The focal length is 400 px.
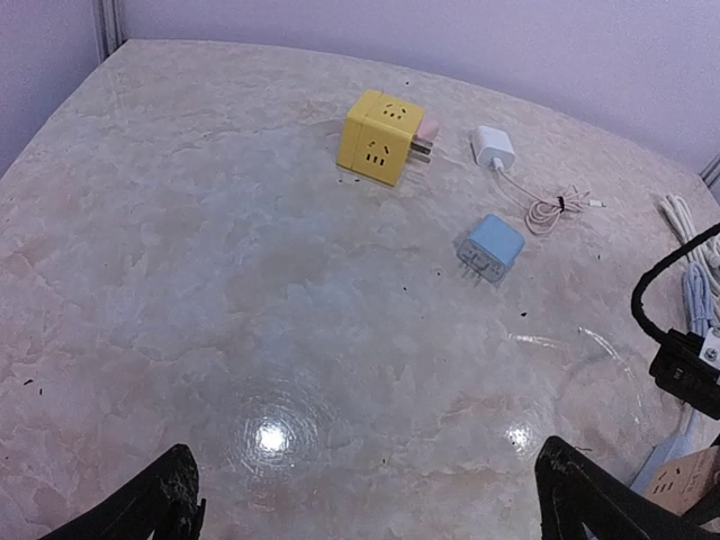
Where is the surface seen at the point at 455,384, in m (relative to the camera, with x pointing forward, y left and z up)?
(0.256, -0.063, -0.077)

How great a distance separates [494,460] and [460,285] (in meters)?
0.14

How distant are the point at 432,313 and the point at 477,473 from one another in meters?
0.12

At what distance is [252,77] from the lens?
430 millimetres

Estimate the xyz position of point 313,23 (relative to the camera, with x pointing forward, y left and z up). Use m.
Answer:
(0.484, 0.068, 0.348)

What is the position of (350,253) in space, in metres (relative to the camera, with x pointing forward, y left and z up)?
(0.302, 0.008, 0.013)

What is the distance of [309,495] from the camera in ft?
0.65

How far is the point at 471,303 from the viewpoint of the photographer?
29.9 cm

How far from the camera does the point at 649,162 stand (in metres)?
0.56

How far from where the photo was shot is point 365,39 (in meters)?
0.51

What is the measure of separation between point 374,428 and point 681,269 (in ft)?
1.48

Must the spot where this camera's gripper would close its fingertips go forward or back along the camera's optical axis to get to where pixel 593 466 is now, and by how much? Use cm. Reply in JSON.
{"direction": "back", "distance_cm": 2.2}

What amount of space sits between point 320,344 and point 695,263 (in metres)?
0.47

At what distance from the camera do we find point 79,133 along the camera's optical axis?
1.069 ft

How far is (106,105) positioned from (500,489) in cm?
51.8

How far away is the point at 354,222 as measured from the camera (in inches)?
12.69

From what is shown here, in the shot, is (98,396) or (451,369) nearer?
(98,396)

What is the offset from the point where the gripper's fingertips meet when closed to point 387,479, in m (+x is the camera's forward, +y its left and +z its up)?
(0.117, -0.014, -0.072)

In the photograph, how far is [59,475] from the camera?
165 mm

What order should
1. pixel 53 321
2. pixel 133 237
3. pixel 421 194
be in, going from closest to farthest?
pixel 53 321 < pixel 133 237 < pixel 421 194

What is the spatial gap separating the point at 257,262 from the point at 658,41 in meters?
0.69

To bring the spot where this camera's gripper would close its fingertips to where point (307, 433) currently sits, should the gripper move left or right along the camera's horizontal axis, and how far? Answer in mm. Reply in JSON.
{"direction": "left", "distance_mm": 33}

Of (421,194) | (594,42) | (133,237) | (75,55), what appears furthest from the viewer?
(594,42)

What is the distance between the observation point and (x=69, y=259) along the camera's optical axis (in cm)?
24.7

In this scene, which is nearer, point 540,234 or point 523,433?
point 523,433

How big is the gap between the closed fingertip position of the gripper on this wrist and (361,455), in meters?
0.14

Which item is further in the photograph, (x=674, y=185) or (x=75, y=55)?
(x=674, y=185)
